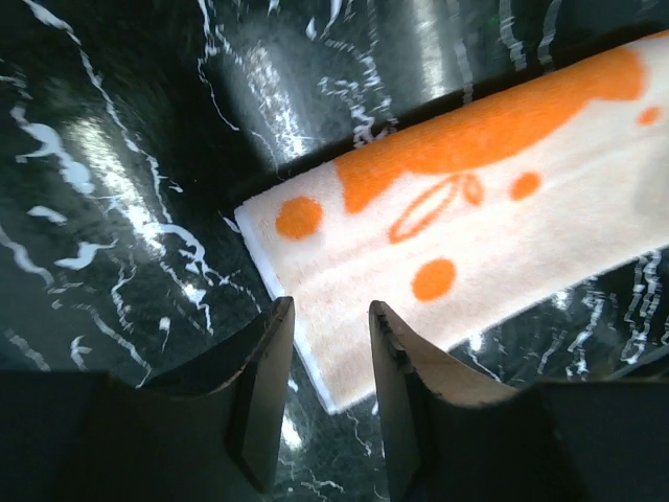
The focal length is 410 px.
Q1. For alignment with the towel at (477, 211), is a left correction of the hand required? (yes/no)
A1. no

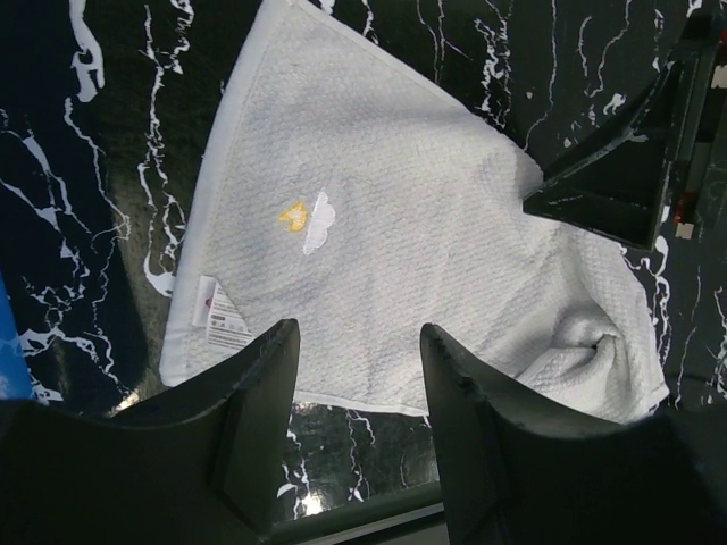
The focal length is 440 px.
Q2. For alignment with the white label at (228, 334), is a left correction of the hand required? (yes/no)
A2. yes

